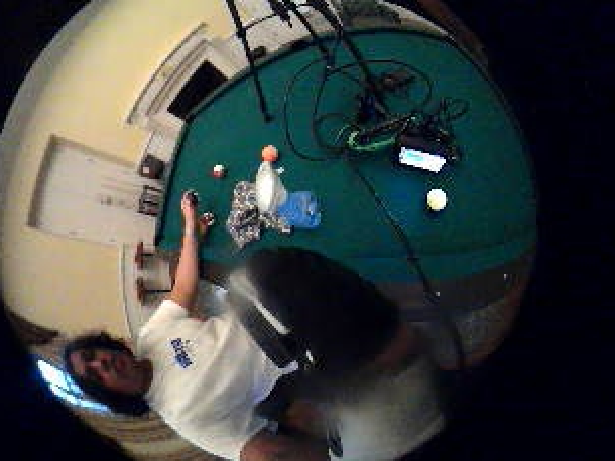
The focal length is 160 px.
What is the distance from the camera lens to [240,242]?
20.24 inches

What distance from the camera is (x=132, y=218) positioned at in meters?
1.633

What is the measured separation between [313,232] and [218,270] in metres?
0.378

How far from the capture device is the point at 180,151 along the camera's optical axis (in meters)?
0.898

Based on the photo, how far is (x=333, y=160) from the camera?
0.440 meters

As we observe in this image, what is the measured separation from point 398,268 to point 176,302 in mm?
734

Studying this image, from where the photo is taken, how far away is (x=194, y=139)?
2.719 ft

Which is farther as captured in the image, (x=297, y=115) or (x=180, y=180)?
(x=180, y=180)

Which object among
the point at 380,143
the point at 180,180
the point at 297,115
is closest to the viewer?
the point at 380,143

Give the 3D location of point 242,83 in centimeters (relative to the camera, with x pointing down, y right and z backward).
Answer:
(-99.4, -38.2, -70.4)

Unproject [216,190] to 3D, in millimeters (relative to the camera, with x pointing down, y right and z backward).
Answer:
(-186, -415, -625)

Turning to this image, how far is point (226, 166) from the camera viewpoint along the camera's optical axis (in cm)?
62.1

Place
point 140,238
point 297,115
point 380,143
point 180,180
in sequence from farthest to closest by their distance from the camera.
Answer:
point 140,238, point 180,180, point 297,115, point 380,143

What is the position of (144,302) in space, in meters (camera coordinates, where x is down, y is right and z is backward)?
(1.214, -2.347, -1.403)

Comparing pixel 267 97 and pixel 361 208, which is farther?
pixel 267 97

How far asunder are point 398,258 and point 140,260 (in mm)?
2925

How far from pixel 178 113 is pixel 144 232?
234.0cm

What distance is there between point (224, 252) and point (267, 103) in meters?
0.704

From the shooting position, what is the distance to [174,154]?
877mm

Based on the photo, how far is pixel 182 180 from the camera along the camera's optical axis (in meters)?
0.799

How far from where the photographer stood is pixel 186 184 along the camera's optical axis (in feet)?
2.502

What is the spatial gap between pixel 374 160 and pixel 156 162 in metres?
3.080
